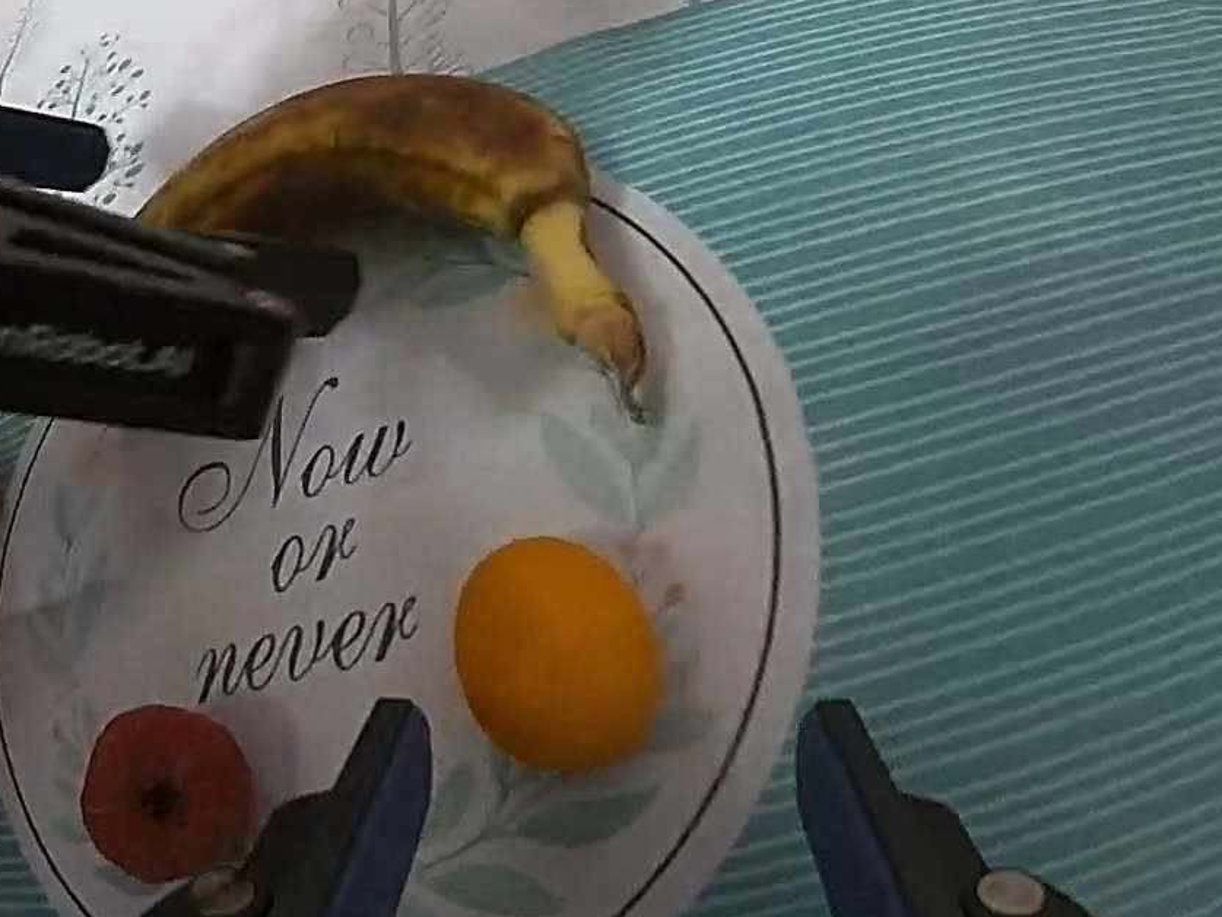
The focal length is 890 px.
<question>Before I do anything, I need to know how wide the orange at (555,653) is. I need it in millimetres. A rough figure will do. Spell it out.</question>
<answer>Thirty-two millimetres.</answer>
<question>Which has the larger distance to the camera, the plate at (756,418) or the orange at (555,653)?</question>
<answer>The plate.</answer>
